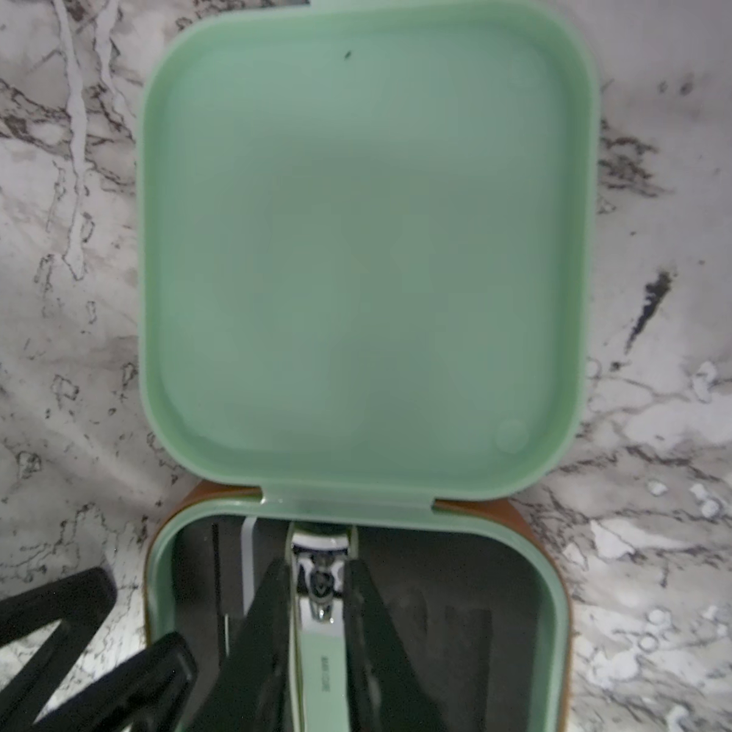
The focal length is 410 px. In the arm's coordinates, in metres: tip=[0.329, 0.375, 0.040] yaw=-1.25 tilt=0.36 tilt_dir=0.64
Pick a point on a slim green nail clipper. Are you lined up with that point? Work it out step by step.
Slim green nail clipper: pixel (323, 672)
Spot straight below the gripper: (325, 561)
Gap right in the picture ≈ 0.000 m
Gap up in the picture ≈ -0.031 m
Picture right, in the arm's axes = (cos(yaw), sin(yaw)) = (cos(-1.25), sin(-1.25)) = (0.315, -0.949)
Picture up, in the arm's axes = (-sin(yaw), cos(yaw)) = (0.949, 0.315)
Move = gap right × picture right + gap up × picture up = 0.000 × (0.315, -0.949) + (-0.031) × (0.949, 0.315) = (-0.029, -0.010) m
Target = tip + move = (0.329, 0.375) + (-0.029, -0.010) = (0.300, 0.365) m
Distance to move = √((-0.029)² + (-0.010)²) = 0.031 m
Lined up (within 0.02 m)? 0.031 ≥ 0.02, so no
